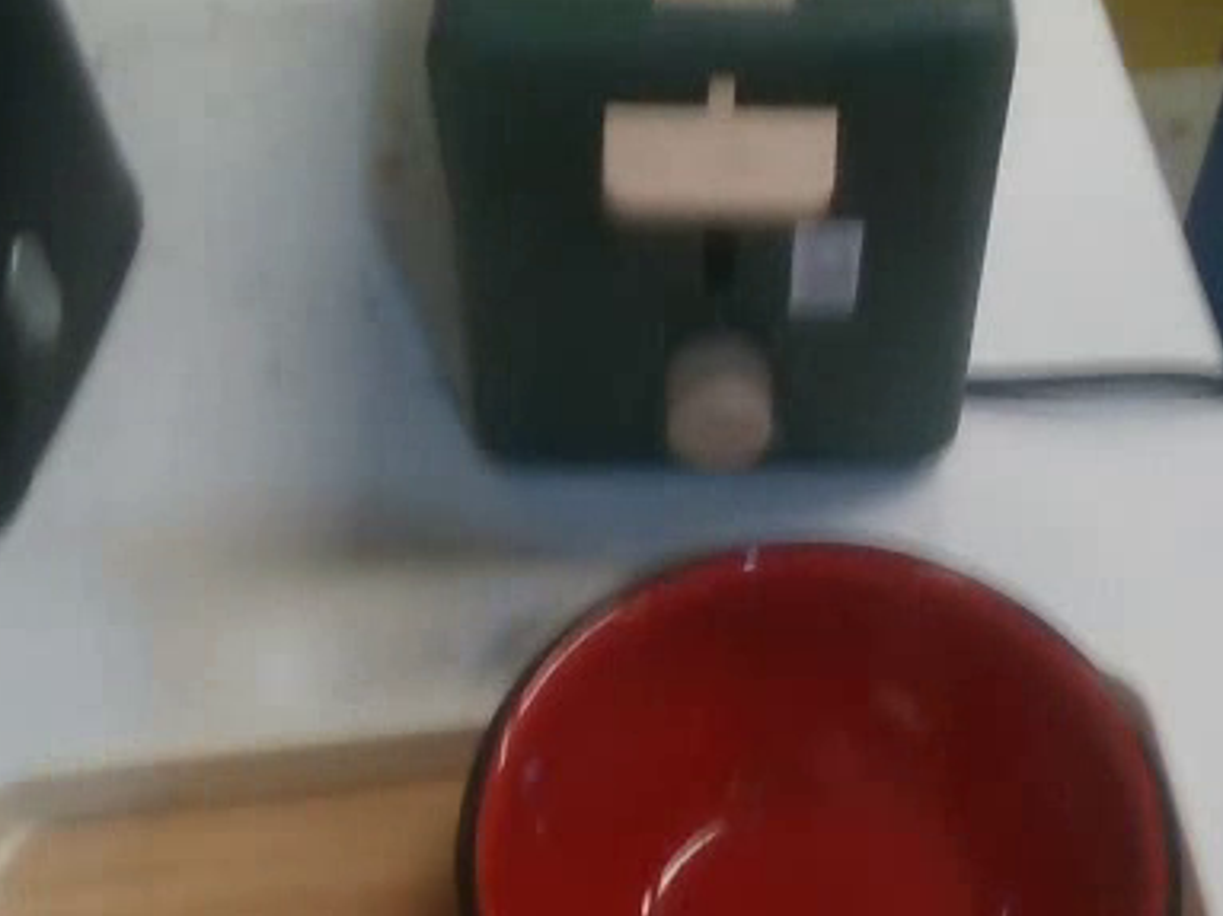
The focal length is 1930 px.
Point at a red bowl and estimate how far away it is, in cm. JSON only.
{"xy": [809, 793], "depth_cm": 47.5}
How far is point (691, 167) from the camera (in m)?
0.407
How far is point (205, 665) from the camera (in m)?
0.510
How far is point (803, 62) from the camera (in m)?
0.413
